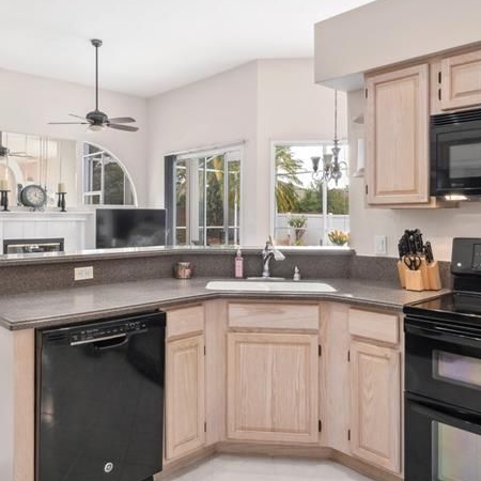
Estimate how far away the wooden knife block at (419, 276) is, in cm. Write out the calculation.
Edge pixels: (398, 276), (440, 276)
Real span: about 22.7 cm
Span in the image = 440 - 398 = 42 px
Focal length: about 480 px
Depth = focal length * real span / span in the image = 480 * 22.7 / 42 = 259.4 cm
